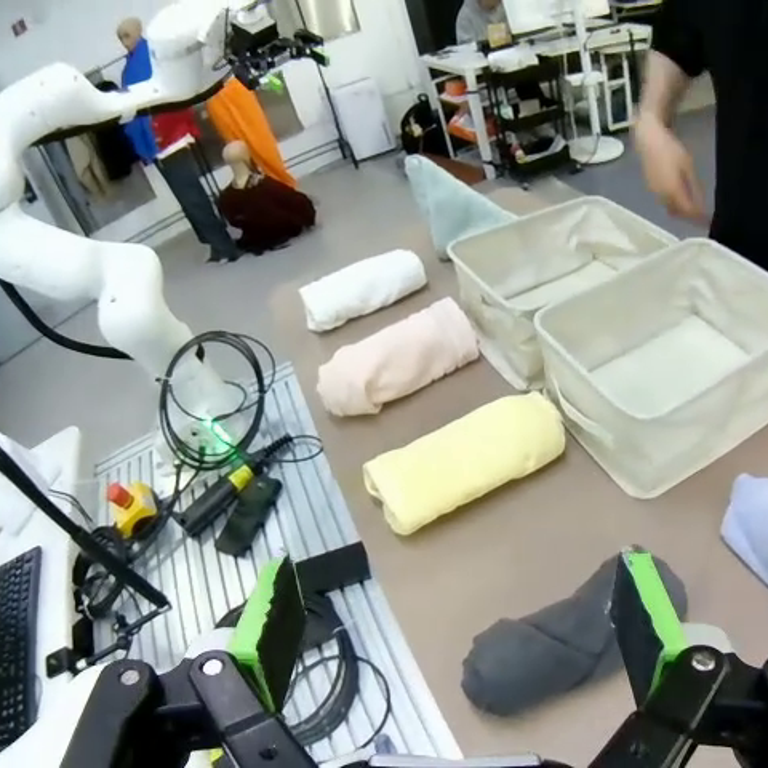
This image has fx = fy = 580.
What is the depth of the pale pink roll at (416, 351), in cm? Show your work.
Real size ~ 22.9 cm
Opposite edges: (321, 399), (469, 325)
Size in the image = sqrt((469 - 321)**2 + (399 - 325)**2) = 165 px
Distance = focal length * real size / size in the image = 580 * 22.9 / 165 = 80.5 cm
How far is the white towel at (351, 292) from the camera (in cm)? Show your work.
Real size ~ 21.3 cm
Opposite edges: (306, 311), (421, 263)
Size in the image = sqrt((421 - 306)**2 + (311 - 263)**2) = 125 px
Distance = focal length * real size / size in the image = 580 * 21.3 / 125 = 98.8 cm
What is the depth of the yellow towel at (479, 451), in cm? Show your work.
Real size ~ 22.2 cm
Opposite edges: (380, 501), (558, 413)
Size in the image = sqrt((558 - 380)**2 + (501 - 413)**2) = 199 px
Distance = focal length * real size / size in the image = 580 * 22.2 / 199 = 64.7 cm
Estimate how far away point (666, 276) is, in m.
0.73
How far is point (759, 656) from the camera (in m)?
0.46
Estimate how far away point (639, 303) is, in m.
0.74
